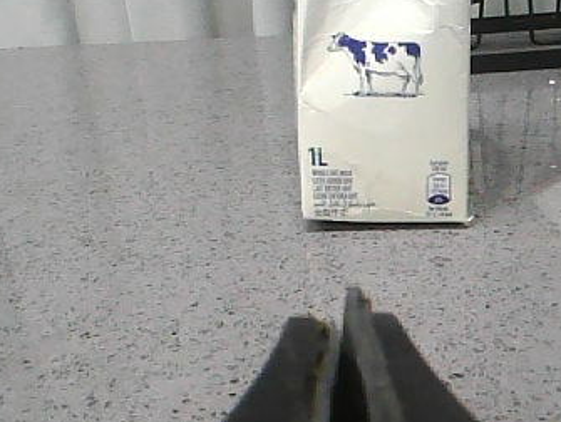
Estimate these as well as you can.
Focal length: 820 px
Question: Which sits further from the lens, point column 523, row 41 or point column 223, row 349? Return JSON.
Answer: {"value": "point column 523, row 41"}

Question: Camera distance of point column 129, row 384 in millimeters? Roughly is fine. Return JSON.
Answer: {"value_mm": 281}

Question: What's the range from the camera to the milk in millimeters? Roughly is fine. Return JSON.
Answer: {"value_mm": 328}

